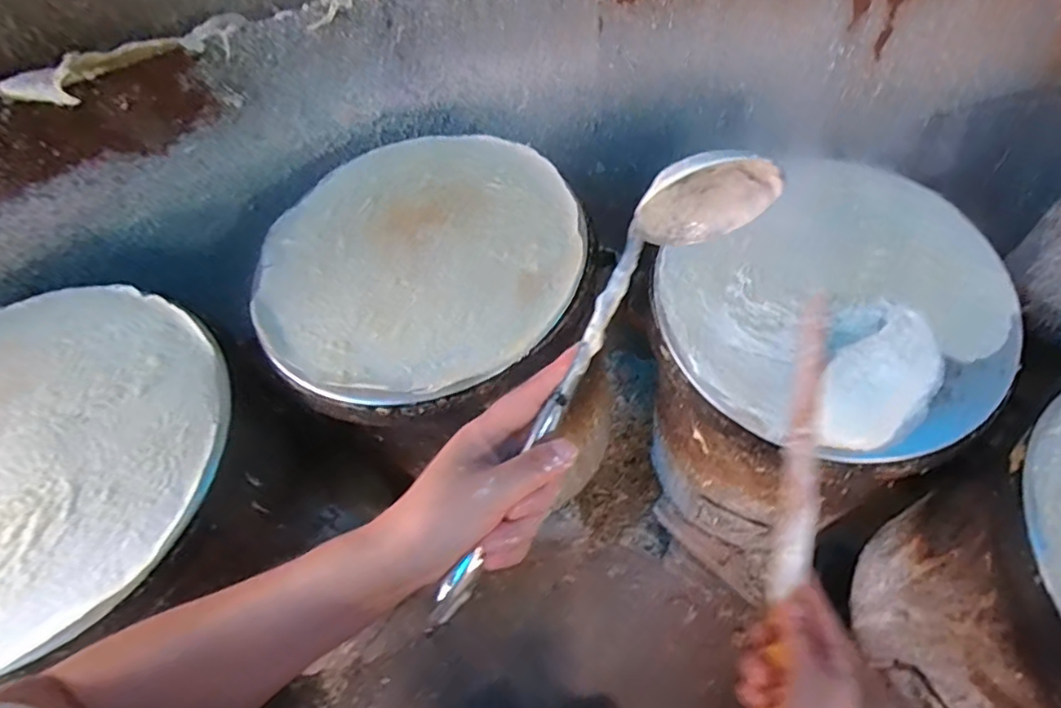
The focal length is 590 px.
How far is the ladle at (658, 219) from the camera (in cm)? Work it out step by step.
Opposite edges: (779, 167), (430, 616)
True size ≈ 34.3 cm
Apparent size = √((779 − 430)² + (616 − 167)²) = 569 px
Distance = focal length × true size / apparent size = 590 × 34.3 / 569 = 35.6 cm
